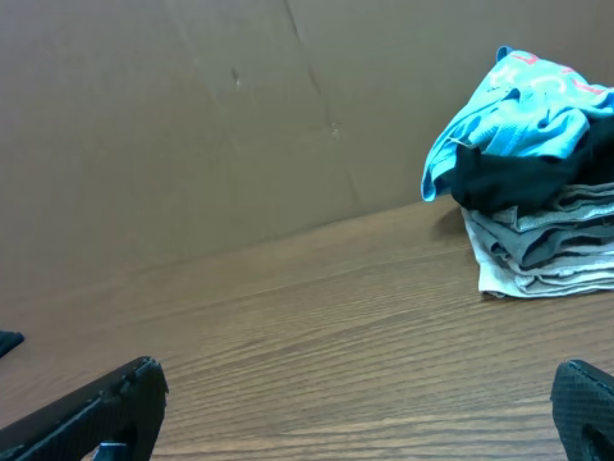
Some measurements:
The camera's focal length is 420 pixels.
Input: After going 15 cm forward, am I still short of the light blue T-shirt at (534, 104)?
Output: yes
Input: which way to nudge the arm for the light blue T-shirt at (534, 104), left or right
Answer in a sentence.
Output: To grasp the light blue T-shirt at (534, 104), the jaws have to slide right.
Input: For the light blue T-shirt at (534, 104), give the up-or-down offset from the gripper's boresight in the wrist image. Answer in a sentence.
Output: From the hand camera's perspective, the light blue T-shirt at (534, 104) is offset from the gripper centerline by 2.0 cm up.
